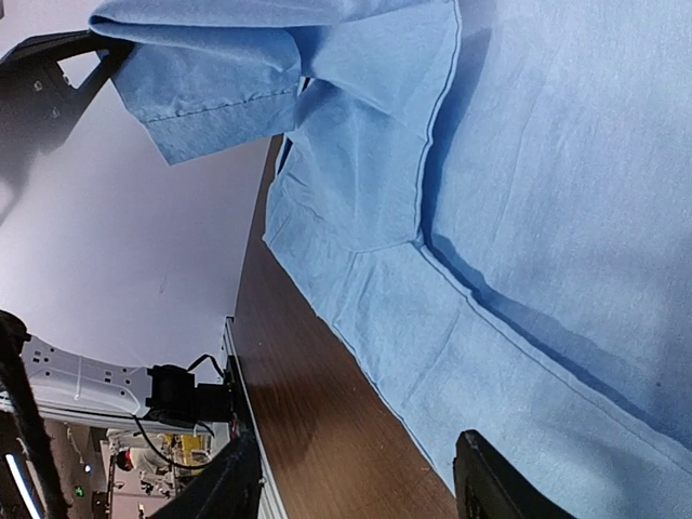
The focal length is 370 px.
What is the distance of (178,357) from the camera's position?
2.281 ft

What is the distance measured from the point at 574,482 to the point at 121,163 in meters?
0.689

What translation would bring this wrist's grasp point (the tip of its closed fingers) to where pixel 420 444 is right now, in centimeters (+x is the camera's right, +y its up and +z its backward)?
(3.0, -3.1, -5.9)

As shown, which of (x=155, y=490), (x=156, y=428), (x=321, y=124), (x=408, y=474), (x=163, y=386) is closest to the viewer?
(x=408, y=474)

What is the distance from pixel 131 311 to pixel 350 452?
58.7 cm

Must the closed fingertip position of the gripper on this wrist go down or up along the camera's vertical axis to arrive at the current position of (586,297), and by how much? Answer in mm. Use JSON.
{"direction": "up", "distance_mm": 42}

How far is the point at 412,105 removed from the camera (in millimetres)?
182

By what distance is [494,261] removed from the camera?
13.9 centimetres

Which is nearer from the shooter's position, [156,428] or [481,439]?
[481,439]

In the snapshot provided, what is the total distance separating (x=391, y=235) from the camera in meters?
0.194

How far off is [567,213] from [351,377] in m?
0.176

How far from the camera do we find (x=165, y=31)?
0.514ft

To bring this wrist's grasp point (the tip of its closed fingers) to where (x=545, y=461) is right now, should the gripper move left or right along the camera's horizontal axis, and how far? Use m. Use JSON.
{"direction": "right", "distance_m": 0.064}

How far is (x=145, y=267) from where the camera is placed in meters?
0.611

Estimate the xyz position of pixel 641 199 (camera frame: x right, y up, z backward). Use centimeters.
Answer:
(8.8, 1.8, -8.6)

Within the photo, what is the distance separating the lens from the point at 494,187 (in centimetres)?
14.3

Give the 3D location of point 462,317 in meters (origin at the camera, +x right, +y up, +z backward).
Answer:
(0.046, -0.025, -0.145)

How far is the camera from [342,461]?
23.4cm

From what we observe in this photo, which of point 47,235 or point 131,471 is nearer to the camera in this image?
point 47,235

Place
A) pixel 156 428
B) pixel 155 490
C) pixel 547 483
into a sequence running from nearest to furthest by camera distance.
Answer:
pixel 547 483
pixel 156 428
pixel 155 490

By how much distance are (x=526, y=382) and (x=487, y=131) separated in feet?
0.349

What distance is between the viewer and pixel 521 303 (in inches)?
4.89

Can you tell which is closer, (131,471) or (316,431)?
(316,431)

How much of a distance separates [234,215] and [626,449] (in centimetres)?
65.8

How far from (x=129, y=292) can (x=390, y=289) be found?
61.4cm

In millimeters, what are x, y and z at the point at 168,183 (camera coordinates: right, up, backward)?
(-321, 130, -581)

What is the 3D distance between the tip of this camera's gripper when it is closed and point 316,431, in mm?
209
